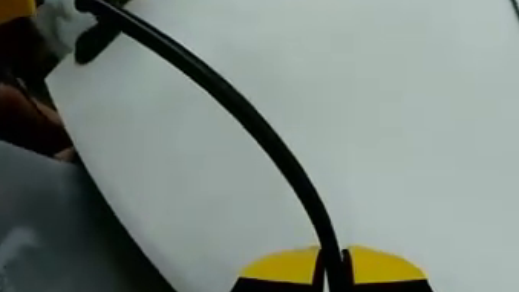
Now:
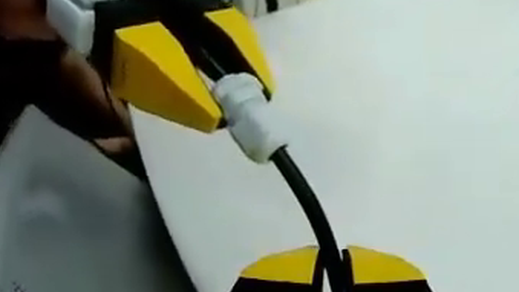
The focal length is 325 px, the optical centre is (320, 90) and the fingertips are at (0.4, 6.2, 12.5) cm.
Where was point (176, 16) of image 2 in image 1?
out of view
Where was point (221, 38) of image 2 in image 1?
out of view
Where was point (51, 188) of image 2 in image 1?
out of view
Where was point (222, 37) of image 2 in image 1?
out of view
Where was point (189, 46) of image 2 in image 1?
out of view
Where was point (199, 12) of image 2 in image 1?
out of view
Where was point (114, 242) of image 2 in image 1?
[58, 228]
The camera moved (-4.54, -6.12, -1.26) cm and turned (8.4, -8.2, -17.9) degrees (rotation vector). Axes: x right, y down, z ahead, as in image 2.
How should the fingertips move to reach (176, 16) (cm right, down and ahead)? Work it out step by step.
In image 1: out of view, so can't triangulate
Estimated depth ≈ 13.6 cm
Right of the camera ≈ -6.6 cm
Down from the camera ≈ -3.5 cm
Offset = (right, down, depth) - fingertips = (-6.6, -3.5, 13.6) - (0.4, 6.2, 12.5) = (-7.0, -9.7, 1.1) cm
Would closing now pinch that exact spot? no
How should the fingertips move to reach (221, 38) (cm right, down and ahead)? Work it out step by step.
In image 1: out of view, so can't triangulate
Estimated depth ≈ 13.2 cm
Right of the camera ≈ -4.2 cm
Down from the camera ≈ -2.2 cm
Offset = (right, down, depth) - fingertips = (-4.2, -2.2, 13.2) - (0.4, 6.2, 12.5) = (-4.6, -8.4, 0.7) cm
Would closing now pinch that exact spot? no
